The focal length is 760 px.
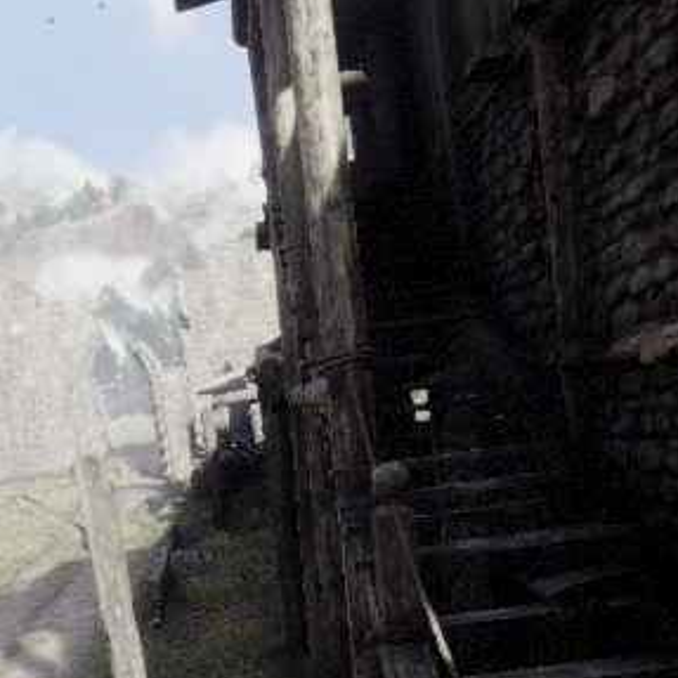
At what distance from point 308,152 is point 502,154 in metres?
2.50

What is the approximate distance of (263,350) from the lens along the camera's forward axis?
1580cm

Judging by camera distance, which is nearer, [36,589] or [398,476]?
[398,476]

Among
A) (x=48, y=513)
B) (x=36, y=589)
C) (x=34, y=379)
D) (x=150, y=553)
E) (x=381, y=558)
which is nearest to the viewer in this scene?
(x=381, y=558)

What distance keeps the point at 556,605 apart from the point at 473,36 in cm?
641

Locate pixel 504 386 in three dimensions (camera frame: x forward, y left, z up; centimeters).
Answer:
(825, -175, -58)

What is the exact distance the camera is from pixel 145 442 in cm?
5221

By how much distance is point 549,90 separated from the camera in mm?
7185

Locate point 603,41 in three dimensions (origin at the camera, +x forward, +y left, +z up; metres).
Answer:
(6.47, -2.00, 2.16)

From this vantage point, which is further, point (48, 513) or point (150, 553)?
point (150, 553)

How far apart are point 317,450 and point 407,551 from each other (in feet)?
13.7

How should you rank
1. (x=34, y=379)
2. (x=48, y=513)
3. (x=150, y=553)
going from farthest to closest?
(x=34, y=379) > (x=150, y=553) > (x=48, y=513)

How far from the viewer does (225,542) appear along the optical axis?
22384mm

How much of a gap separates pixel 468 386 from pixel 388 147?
3981mm

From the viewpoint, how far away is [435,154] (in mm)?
10897

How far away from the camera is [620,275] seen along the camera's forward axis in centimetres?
622

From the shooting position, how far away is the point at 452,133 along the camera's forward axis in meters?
9.79

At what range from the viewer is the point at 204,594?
1774cm

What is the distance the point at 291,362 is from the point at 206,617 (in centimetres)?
823

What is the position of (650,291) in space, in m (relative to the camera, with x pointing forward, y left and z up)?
(5.68, -2.21, 0.27)

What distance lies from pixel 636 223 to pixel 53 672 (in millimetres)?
13247

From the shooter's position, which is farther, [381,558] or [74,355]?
[74,355]

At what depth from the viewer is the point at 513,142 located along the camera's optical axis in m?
8.26
